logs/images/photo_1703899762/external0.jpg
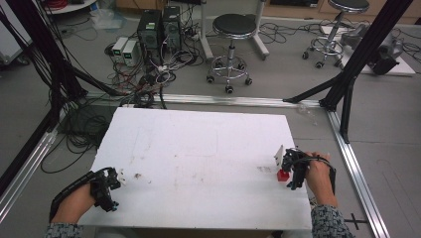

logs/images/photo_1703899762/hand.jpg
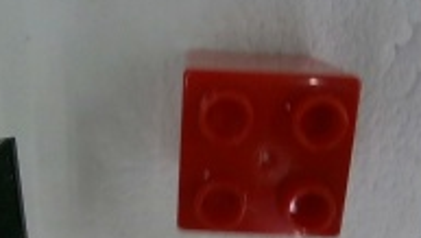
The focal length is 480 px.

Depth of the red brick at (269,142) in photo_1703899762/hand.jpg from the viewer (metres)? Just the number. 0.086
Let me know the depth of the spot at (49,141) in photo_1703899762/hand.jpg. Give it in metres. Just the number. 0.128
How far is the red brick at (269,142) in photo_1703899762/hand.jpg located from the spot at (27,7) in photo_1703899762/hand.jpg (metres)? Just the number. 0.075
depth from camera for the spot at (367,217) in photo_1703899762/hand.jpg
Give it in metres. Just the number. 0.138
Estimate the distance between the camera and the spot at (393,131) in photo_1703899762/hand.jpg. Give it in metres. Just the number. 0.133
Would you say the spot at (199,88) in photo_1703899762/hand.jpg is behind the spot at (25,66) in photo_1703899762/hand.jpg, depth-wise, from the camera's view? No.
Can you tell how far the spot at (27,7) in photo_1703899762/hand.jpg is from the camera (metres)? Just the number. 0.120
